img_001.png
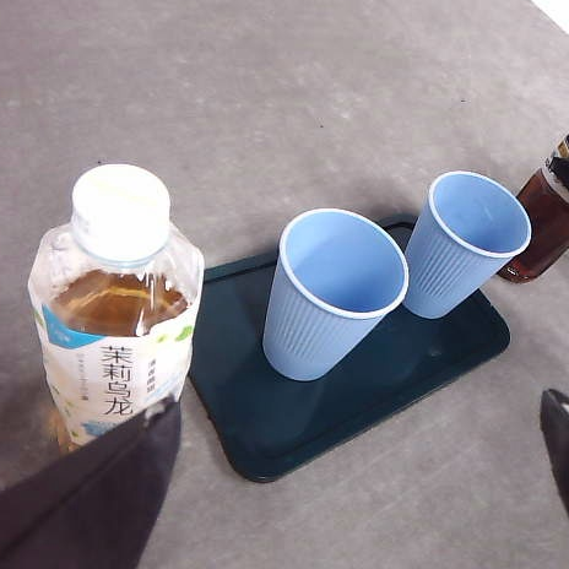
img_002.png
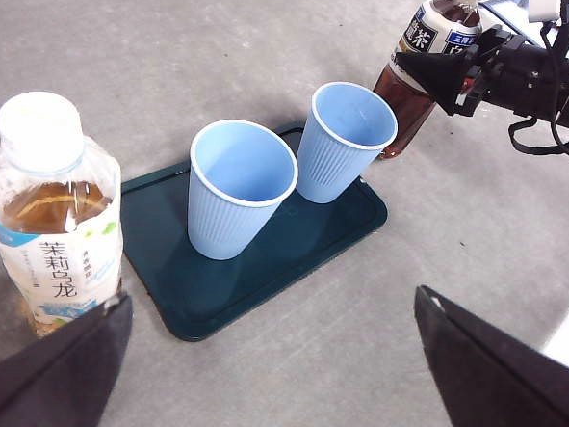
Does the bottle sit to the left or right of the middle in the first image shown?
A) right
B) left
B)
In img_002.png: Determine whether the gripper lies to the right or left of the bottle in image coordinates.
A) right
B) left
A)
